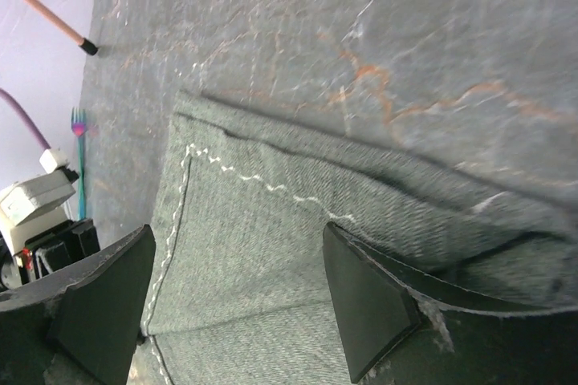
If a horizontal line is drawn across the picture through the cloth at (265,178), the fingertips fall below it.
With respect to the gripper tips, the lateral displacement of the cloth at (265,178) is 15 mm right.
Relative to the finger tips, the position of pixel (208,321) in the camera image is lower.
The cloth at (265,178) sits 194 mm from the camera.
